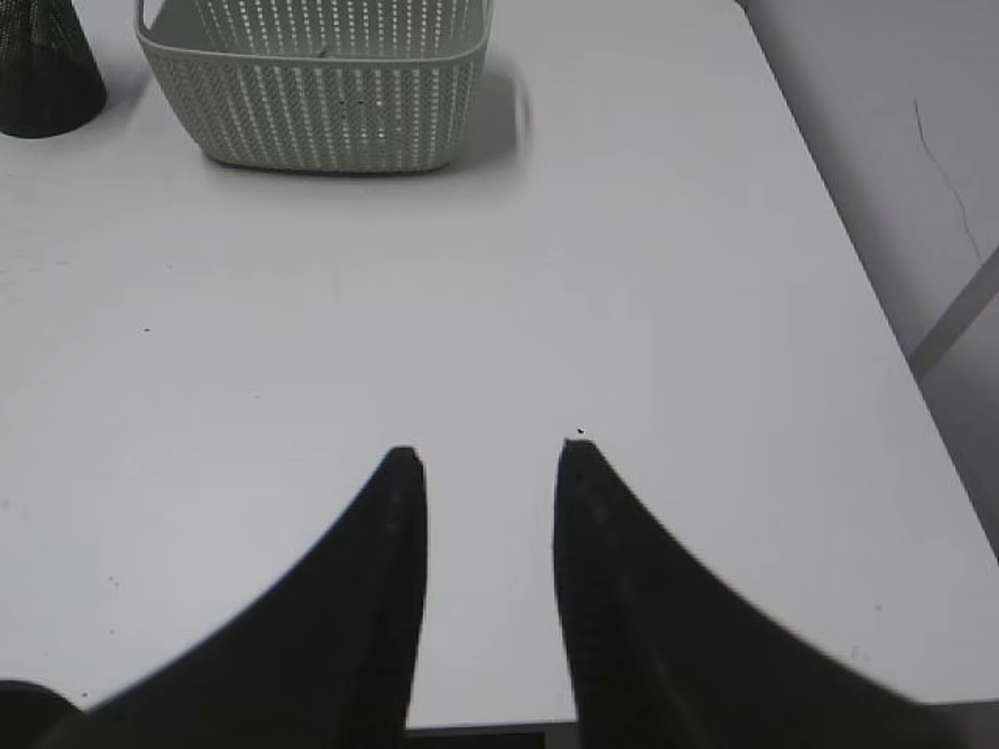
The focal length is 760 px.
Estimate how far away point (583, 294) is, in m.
0.441
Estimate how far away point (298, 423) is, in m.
0.379
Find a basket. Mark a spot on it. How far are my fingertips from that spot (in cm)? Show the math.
Where the fingertips would meet: pixel (495, 507), depth ≈ 12.1 cm
Basket: pixel (320, 80), depth ≈ 42.6 cm
Ahead = object depth - fingertip depth = 42.6 - 12.1 = 30.5 cm
Right of the fingertips ≈ -10.0 cm
Down from the fingertips ≈ -17.3 cm
Total distance = √(ahead² + right² + down²) = √(30.5² + (-10.0)² + (-17.3)²) = 36.5 cm
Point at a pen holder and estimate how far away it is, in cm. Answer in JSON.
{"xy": [39, 70], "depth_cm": 48.0}
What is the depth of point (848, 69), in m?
0.544
